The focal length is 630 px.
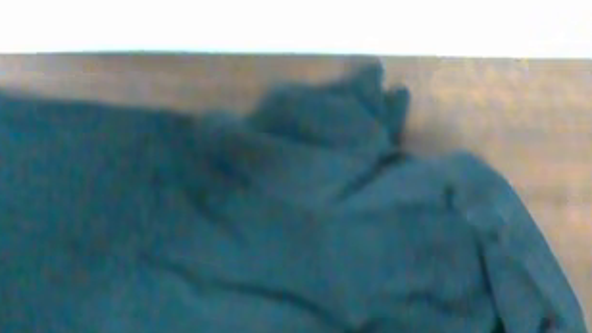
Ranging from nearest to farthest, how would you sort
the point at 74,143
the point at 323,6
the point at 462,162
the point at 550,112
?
the point at 462,162, the point at 550,112, the point at 323,6, the point at 74,143

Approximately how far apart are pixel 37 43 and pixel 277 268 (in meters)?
0.275

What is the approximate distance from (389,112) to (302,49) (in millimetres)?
90

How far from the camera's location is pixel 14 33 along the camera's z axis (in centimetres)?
52.0

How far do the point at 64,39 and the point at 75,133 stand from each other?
78 millimetres

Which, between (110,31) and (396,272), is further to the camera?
(110,31)

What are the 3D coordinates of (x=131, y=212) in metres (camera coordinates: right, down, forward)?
(-0.107, 0.032, 0.439)

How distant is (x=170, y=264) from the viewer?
16.29 inches

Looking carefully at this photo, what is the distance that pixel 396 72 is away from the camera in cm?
43.6

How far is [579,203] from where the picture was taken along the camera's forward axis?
0.360 m

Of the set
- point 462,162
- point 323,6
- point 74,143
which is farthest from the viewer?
point 74,143

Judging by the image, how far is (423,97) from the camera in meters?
0.422

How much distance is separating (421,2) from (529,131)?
0.107 meters

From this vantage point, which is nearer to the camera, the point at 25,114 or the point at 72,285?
the point at 72,285

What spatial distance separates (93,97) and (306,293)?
232 mm

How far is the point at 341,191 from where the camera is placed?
39.0cm

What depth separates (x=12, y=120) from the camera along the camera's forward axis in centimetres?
50.4

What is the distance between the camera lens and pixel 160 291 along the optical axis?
40.7cm

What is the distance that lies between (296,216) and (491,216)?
123 millimetres

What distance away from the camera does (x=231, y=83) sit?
1.537ft

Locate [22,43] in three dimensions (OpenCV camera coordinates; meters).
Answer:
(-0.205, -0.092, 0.528)

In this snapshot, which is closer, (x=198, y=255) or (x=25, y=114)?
(x=198, y=255)

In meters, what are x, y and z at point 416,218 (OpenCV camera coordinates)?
(0.074, 0.032, 0.373)
